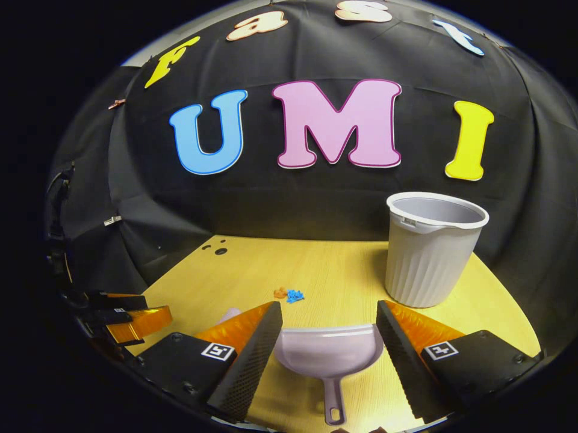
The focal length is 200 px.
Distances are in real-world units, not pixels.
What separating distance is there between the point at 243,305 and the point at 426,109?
83.7cm

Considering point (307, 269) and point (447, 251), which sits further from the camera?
point (307, 269)

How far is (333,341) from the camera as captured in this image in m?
0.297

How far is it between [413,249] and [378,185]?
32.1 centimetres

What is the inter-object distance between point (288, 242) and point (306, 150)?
39.8cm

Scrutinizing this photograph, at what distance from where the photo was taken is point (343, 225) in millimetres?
660

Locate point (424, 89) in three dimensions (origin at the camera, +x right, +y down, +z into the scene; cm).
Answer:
(38.6, -46.7, 35.9)

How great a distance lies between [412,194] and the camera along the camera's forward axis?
44.1cm

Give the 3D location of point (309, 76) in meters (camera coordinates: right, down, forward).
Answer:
(0.031, -0.491, 0.442)

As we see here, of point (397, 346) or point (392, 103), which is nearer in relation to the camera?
point (397, 346)

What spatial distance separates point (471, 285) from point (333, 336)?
0.423 meters

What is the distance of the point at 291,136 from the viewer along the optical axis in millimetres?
554

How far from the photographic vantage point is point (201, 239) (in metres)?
0.843

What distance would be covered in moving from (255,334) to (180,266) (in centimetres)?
71.9

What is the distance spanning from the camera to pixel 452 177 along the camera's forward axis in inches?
18.22

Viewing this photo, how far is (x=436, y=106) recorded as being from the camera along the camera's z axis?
0.374 m

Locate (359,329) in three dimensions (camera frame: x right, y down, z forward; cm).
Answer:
(13.3, 26.5, 31.3)

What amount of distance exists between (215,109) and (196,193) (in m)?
0.385

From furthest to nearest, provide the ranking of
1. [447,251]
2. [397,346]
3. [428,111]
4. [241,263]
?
[241,263] → [428,111] → [447,251] → [397,346]

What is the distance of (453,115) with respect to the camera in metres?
0.364

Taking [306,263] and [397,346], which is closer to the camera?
[397,346]

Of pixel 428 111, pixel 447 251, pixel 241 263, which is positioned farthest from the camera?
pixel 241 263

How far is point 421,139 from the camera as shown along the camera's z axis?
1.469 ft
